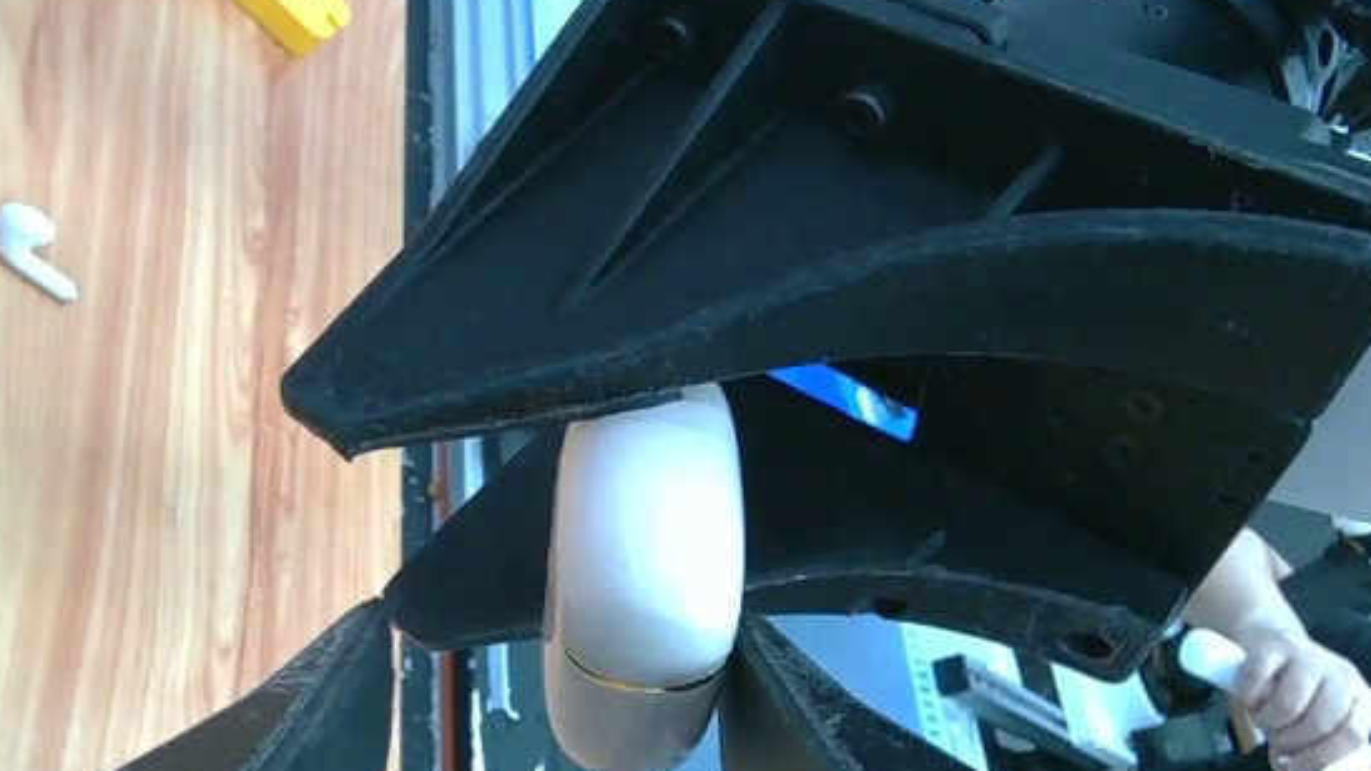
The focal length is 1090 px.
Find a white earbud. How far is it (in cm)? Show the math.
Position in the image: (23, 229)
Edges: (13, 204), (43, 289)
Apparent size = sqrt((43 - 13)^2 + (289 - 204)^2) = 90 px
Physical size ≈ 2.6 cm
Distance from the camera = focal length * physical size / apparent size = 1090 * 2.6 / 90 = 31.5 cm
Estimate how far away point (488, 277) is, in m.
0.138
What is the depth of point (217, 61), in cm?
42.4
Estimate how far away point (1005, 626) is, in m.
0.175
